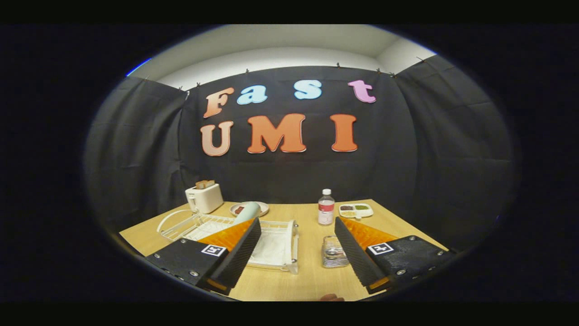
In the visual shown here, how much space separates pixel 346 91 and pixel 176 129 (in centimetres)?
121.9

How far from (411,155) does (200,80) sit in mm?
1741

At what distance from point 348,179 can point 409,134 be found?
0.535 m

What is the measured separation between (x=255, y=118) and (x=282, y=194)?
521mm

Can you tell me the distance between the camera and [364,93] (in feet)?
2.344

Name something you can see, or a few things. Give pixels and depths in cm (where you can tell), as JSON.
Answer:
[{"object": "pale green plate", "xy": [248, 211]}, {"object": "small wire basket", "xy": [333, 253]}, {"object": "wooden table", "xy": [308, 276], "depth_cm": 26.7}, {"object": "divided white tray", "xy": [356, 210], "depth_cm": 61.1}, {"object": "clear bottle", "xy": [326, 207]}, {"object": "white toaster", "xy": [204, 197], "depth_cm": 60.7}]

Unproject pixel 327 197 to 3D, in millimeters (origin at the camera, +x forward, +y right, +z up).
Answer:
(515, 121, -116)

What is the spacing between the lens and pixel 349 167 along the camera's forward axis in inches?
30.67

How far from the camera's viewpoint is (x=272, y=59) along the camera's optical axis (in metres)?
0.810

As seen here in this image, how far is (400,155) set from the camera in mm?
733

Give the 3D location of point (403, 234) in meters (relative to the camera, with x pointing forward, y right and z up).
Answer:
(0.361, 0.384, -0.262)

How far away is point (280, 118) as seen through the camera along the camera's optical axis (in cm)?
77.7

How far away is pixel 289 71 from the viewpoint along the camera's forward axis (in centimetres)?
73.5

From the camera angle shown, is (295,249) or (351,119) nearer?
(295,249)

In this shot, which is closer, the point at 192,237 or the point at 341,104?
the point at 192,237

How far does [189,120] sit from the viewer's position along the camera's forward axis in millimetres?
827

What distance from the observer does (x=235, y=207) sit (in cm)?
70.5
